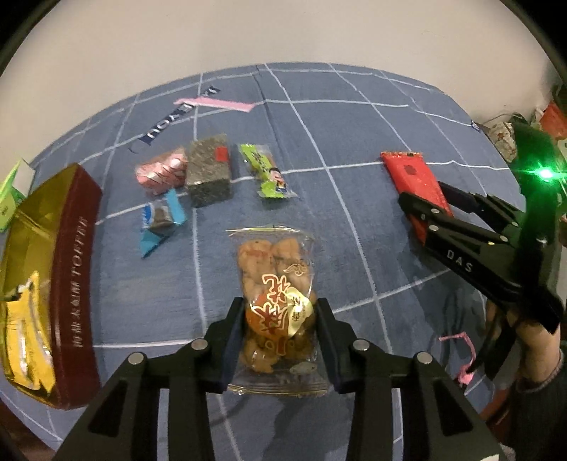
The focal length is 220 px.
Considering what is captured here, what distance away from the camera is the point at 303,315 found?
10.2 cm

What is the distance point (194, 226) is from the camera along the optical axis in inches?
6.56

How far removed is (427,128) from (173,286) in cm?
38.3

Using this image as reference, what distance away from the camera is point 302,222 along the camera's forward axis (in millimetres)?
169

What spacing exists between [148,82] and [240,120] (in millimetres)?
262

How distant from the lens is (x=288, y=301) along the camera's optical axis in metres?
0.10

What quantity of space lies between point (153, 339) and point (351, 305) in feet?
0.48

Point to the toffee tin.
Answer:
(76, 270)

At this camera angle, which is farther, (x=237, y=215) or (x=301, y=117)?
(x=301, y=117)

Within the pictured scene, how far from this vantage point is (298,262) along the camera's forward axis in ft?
0.38

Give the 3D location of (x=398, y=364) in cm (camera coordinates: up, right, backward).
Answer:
(-4.6, 4.6, -6.5)

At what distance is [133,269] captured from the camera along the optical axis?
150 mm

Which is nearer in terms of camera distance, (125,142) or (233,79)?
(125,142)

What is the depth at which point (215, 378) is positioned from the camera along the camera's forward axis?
0.06 metres

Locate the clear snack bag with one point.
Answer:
[276,301]

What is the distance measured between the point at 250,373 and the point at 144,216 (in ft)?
0.43

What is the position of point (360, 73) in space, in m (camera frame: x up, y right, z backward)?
(0.333, 0.158, -0.304)

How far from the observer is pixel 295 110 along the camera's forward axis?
232mm

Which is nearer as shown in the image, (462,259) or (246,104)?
(462,259)
